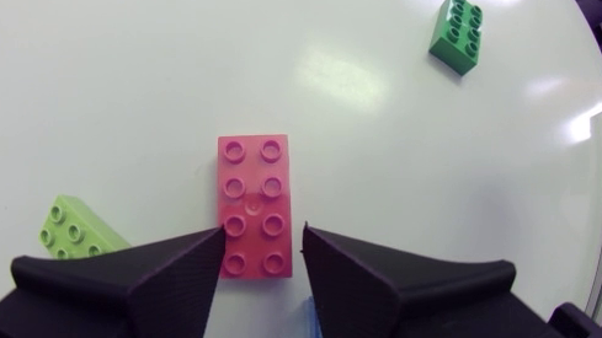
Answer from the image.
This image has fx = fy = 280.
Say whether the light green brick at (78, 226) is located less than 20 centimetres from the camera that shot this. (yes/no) Yes.
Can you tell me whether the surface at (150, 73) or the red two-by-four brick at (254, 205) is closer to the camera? The red two-by-four brick at (254, 205).
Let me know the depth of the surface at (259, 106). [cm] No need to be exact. 14 centimetres.
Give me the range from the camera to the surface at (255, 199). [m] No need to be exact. 0.11 metres.
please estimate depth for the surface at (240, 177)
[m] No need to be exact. 0.11 metres.
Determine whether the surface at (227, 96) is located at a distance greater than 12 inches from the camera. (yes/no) No.
